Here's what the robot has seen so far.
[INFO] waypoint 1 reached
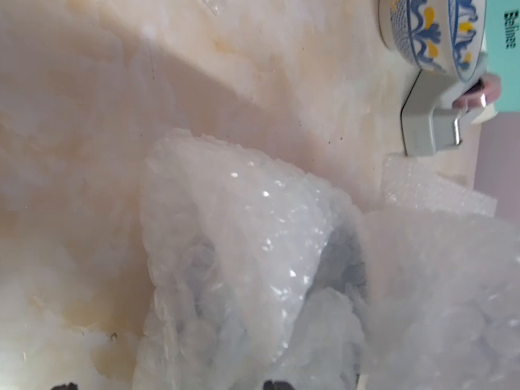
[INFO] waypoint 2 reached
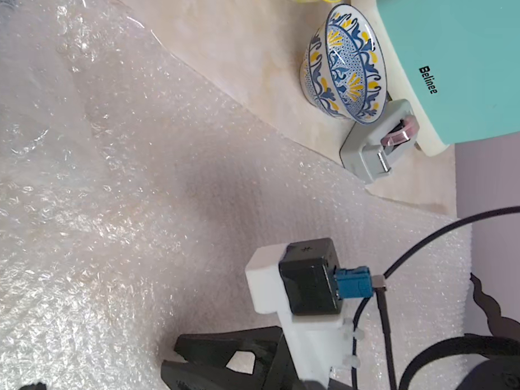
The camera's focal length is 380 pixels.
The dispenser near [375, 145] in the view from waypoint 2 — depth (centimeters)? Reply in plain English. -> About 48.3 cm.
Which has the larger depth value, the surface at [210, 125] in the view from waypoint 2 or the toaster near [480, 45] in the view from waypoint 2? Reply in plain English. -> Looks like the toaster near [480, 45] in the view from waypoint 2.
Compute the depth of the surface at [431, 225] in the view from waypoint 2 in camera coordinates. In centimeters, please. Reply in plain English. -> Close to 66.1 cm.
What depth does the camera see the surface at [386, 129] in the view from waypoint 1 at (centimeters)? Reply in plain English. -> It's about 37.5 cm away.
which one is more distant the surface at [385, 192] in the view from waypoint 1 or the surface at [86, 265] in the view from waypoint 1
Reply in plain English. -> The surface at [385, 192] in the view from waypoint 1 lies farther out.
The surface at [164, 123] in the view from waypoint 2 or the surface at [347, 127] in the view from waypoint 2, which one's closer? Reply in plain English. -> The surface at [164, 123] in the view from waypoint 2 is in front.
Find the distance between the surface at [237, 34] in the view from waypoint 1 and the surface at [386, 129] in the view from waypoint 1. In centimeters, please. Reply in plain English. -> Roughly 21.9 cm.
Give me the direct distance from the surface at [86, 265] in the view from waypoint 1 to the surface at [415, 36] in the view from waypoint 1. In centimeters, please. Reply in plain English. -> 28.8 cm or so.
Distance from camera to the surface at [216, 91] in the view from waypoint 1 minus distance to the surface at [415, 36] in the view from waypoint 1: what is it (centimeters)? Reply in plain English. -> About -13.3 cm.
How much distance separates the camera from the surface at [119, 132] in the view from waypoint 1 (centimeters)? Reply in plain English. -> Its depth is about 13.9 cm.
